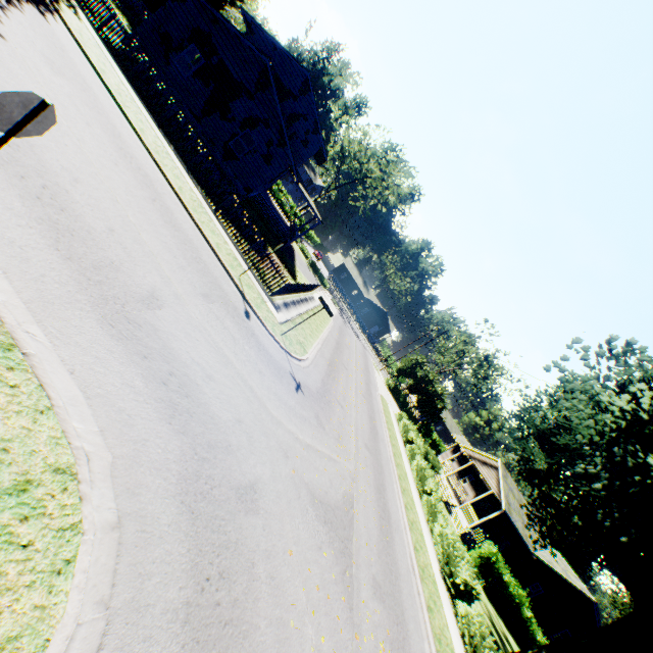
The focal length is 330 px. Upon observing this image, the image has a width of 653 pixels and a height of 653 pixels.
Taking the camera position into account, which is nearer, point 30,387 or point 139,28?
point 30,387

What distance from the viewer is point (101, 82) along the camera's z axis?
481 inches

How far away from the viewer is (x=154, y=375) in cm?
591

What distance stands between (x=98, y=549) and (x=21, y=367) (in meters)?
2.27

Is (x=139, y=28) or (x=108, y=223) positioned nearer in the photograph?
(x=108, y=223)

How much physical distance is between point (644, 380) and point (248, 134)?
106 feet

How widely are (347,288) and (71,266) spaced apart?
74.5 meters

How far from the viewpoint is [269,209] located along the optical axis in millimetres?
32281

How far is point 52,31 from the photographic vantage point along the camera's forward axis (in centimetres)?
1076

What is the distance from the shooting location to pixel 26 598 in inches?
111

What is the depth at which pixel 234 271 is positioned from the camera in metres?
13.2

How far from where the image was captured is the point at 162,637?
367 centimetres

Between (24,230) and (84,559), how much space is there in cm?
491

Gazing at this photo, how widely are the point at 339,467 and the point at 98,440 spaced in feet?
29.0

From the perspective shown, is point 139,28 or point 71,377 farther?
point 139,28

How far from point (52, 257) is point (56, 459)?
3.47 meters

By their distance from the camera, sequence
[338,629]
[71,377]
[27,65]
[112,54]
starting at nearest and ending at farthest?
[71,377]
[338,629]
[27,65]
[112,54]

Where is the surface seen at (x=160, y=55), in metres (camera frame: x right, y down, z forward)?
(-9.61, -15.70, 18.92)

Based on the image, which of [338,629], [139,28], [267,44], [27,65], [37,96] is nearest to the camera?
[37,96]

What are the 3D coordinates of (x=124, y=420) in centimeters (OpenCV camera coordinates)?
(-297, 139, 482)

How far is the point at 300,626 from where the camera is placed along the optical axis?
18.5ft

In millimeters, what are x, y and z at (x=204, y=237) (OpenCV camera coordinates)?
(-4723, -3459, 12648)

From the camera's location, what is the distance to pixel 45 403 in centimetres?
388
